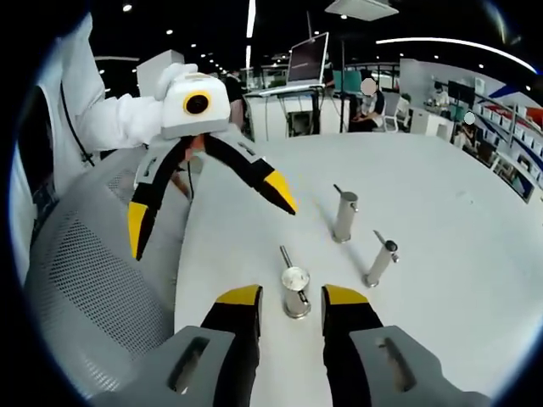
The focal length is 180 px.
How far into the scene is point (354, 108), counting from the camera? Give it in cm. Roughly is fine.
198 cm
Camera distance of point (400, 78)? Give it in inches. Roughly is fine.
141 in
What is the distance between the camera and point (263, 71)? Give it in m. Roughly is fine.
3.85 m
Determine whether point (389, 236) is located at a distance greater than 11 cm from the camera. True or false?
true
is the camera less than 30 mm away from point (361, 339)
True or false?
false
